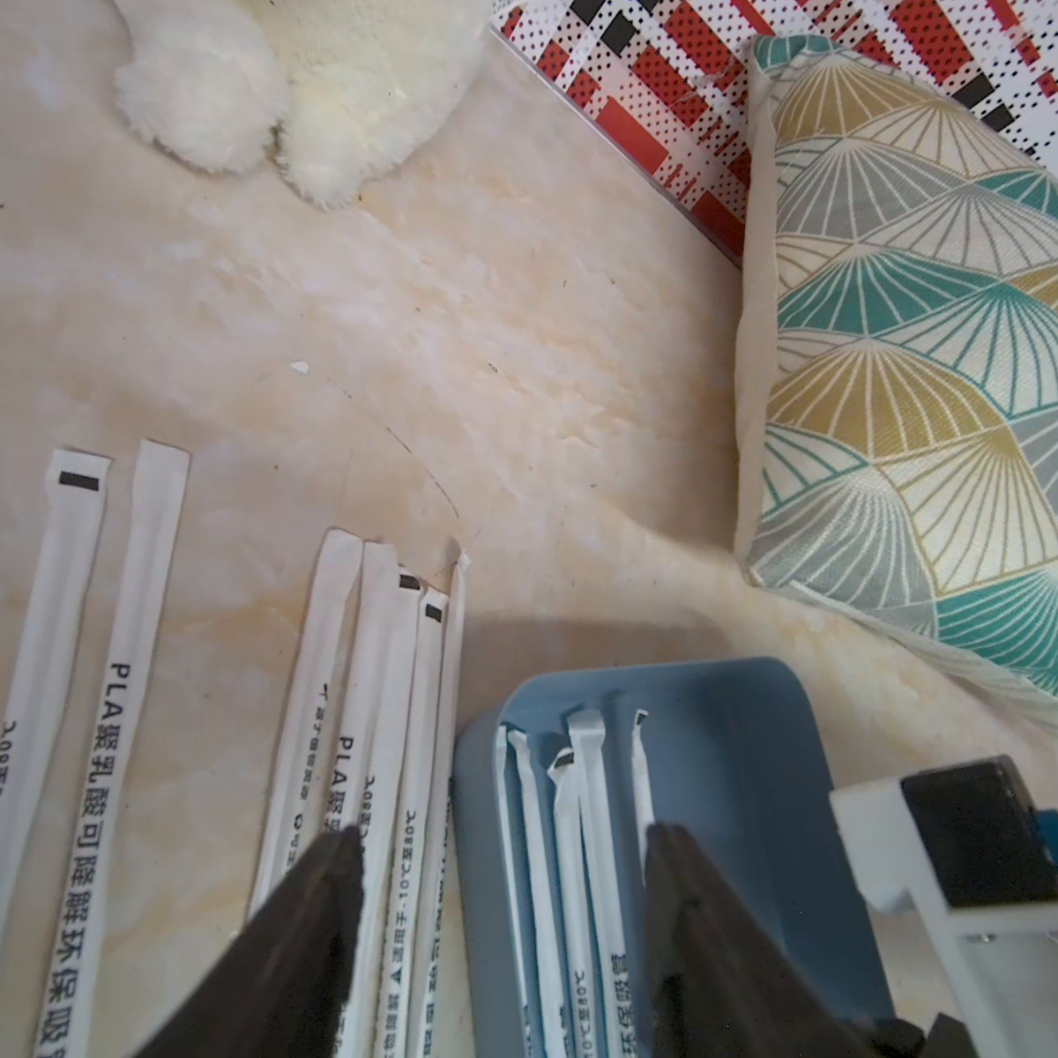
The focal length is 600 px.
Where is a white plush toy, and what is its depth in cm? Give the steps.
Location: (346, 71)
Edge pixels: (119, 103), (456, 103)
Apparent span = 456 - 119 = 337 px
True span ≈ 13.6 cm
Distance from the camera = focal length × true span / apparent span = 600 × 13.6 / 337 = 24.2 cm
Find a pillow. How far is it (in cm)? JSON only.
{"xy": [998, 490], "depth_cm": 26.3}
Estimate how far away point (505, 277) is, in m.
0.329
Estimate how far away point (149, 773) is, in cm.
16.8
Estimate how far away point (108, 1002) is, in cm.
14.8
